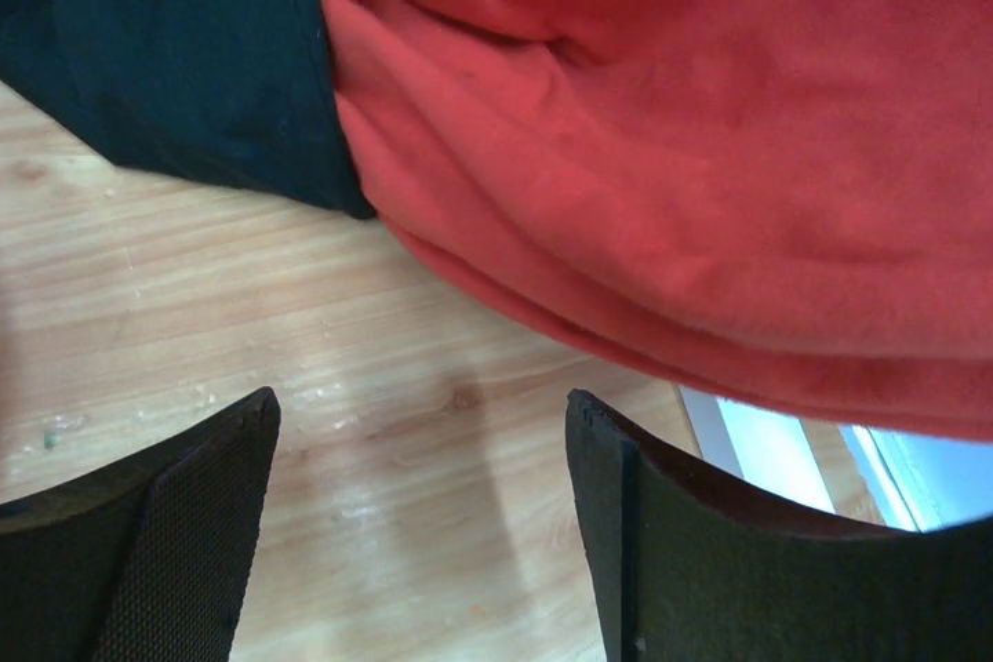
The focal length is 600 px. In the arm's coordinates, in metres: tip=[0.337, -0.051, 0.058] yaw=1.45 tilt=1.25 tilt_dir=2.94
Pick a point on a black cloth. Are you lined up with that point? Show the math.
Black cloth: at (182, 82)
Spot straight below the gripper: (395, 440)
Gap right in the image: about -0.070 m
Gap up in the image: about 0.087 m
Image right, in the arm's axes = (cos(yaw), sin(yaw)) = (cos(1.45), sin(1.45)) = (0.121, 0.993)
Image up, in the arm's axes = (-sin(yaw), cos(yaw)) = (-0.993, 0.121)
Move = gap right * image right + gap up * image up = -0.070 * (0.121, 0.993) + 0.087 * (-0.993, 0.121) = (-0.095, -0.059) m
New position = tip + move = (0.337, -0.051) + (-0.095, -0.059) = (0.242, -0.110) m
Distance to move = sqrt((-0.095)^2 + (-0.059)^2) = 0.112 m
Lined up (within 0.02 m)? 0.112 >= 0.02, so no
